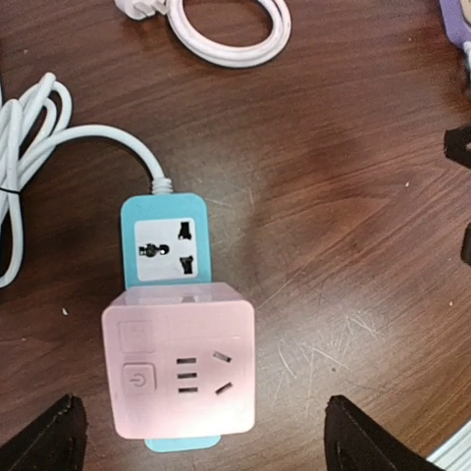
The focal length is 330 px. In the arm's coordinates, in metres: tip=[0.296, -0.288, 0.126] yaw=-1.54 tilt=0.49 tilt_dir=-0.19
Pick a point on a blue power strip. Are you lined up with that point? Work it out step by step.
Blue power strip: pixel (187, 206)
Going straight down, the gripper lands at: (196, 383)
Offset right in the image ≈ 0.000 m
Offset up in the image ≈ 0.079 m
Image right, in the arm's axes = (cos(yaw), sin(yaw)) = (cos(-1.54), sin(-1.54)) = (0.031, -1.000)
Image up, in the arm's axes = (-sin(yaw), cos(yaw)) = (1.000, 0.031)
Move = offset right · image right + offset up · image up = 0.000 · (0.031, -1.000) + 0.079 · (1.000, 0.031) = (0.079, 0.002) m
Target = tip + move = (0.296, -0.288) + (0.079, 0.002) = (0.375, -0.286) m
Length of the move = √(0.079² + 0.002²) = 0.079 m
Lined up (within 0.02 m)? 0.079 ≥ 0.02, so no
